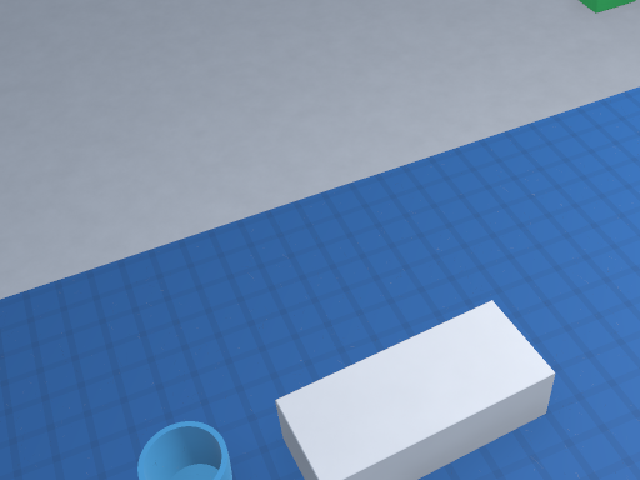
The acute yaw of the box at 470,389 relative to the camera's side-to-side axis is 26°.
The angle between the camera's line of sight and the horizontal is 46°.
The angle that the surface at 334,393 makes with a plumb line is 90°.
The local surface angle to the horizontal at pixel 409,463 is 90°.
